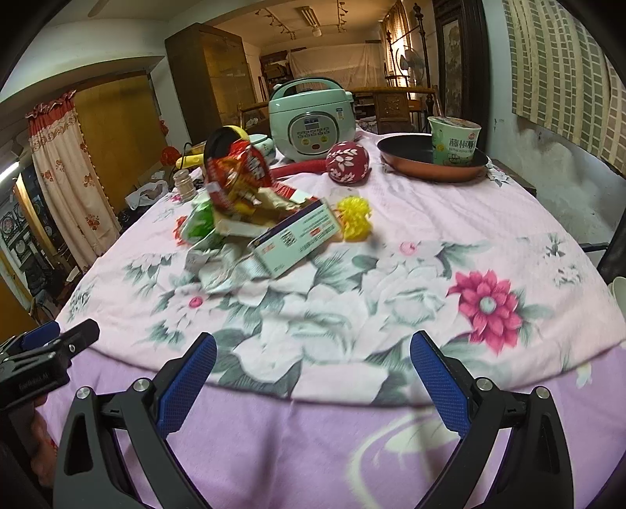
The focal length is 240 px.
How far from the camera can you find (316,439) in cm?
13.6

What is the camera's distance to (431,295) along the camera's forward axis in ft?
0.680

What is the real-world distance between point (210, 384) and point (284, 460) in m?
0.091

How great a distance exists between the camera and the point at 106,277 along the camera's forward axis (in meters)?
0.315

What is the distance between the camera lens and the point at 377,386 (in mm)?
152

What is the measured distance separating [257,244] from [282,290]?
5.3 centimetres

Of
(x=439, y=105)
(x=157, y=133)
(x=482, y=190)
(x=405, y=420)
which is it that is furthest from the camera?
(x=157, y=133)

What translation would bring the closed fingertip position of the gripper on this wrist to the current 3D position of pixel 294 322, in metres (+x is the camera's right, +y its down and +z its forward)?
(-0.019, 0.014, 0.083)

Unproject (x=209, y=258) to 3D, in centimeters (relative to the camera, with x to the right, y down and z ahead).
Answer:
(-12.0, -1.0, 25.9)

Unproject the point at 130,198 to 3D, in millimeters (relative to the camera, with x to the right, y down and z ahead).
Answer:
(-1513, -561, 1500)

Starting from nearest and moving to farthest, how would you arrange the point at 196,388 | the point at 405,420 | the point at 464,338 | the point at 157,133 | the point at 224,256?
the point at 196,388 → the point at 405,420 → the point at 464,338 → the point at 224,256 → the point at 157,133

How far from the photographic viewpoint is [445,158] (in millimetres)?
373

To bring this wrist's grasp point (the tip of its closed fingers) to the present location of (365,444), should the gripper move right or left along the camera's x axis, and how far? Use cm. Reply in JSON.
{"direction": "right", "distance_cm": 3.4}

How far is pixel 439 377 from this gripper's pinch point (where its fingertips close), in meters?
0.070

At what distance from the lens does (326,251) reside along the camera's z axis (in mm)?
279

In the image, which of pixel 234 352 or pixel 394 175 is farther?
pixel 394 175

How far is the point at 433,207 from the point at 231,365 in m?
0.332

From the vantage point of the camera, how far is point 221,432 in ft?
0.475

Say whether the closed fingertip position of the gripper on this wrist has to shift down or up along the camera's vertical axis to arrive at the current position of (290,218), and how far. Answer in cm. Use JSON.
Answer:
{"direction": "up", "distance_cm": 8.9}

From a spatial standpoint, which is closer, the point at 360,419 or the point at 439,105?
the point at 360,419

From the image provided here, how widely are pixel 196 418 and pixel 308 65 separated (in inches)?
212.15

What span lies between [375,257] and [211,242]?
18.5cm

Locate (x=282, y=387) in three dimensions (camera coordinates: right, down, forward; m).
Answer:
(-0.023, 0.089, 0.161)

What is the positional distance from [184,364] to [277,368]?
10.5cm

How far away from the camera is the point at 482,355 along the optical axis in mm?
150

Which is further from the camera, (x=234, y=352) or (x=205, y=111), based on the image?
(x=205, y=111)

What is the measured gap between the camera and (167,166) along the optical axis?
183.4 cm
